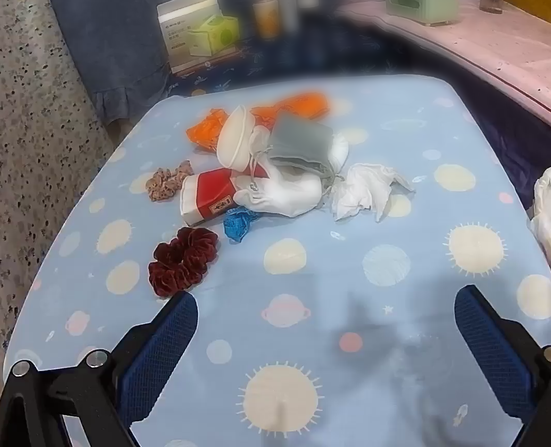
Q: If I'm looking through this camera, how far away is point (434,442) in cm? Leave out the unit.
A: 18
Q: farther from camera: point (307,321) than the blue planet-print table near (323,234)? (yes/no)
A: No
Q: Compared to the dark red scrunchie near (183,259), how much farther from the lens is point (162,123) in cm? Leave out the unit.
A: 29
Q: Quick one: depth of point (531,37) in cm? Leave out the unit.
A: 57
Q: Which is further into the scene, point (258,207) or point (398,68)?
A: point (398,68)
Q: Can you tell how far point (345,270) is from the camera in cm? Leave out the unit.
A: 30
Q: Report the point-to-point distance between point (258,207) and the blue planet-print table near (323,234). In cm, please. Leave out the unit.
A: 7
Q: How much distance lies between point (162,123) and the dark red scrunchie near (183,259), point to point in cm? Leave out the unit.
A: 40
